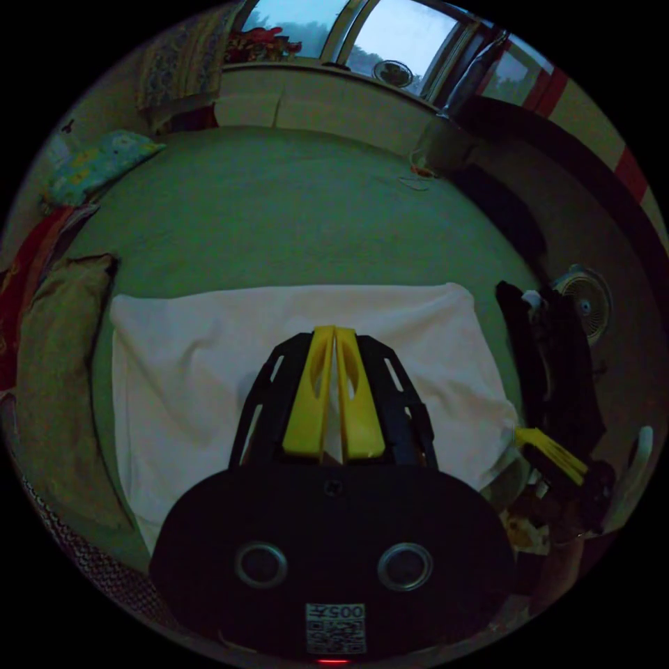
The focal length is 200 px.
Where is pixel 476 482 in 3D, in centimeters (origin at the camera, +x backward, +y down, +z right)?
(-21.9, 23.0, 22.5)

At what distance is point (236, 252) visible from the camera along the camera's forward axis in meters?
0.285

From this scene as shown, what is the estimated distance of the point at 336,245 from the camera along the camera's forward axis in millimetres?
349

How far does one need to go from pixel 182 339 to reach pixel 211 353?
41 mm

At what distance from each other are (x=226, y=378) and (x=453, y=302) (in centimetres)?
40.4

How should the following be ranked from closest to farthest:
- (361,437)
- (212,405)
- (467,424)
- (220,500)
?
1. (220,500)
2. (361,437)
3. (212,405)
4. (467,424)

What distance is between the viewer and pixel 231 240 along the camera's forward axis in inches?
11.55

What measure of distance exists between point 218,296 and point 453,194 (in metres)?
1.375

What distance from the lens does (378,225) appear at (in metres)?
0.426

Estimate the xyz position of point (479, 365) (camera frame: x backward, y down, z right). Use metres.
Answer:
(-0.303, 0.045, 0.259)

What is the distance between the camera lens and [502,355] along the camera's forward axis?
0.353m

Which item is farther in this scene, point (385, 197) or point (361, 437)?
point (385, 197)

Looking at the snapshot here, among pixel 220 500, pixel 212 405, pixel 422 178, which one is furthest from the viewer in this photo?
pixel 422 178

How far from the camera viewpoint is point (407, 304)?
1.046 feet

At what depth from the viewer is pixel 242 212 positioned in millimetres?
332

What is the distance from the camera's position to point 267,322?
24.6 cm

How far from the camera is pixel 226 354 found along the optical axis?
0.213m

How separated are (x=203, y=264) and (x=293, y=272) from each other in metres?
0.153

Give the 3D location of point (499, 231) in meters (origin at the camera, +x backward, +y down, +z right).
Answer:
(-0.863, -0.693, 1.016)

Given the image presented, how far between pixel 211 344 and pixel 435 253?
526 mm

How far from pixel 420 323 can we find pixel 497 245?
853 millimetres

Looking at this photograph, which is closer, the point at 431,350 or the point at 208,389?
the point at 208,389

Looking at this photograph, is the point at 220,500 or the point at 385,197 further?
the point at 385,197
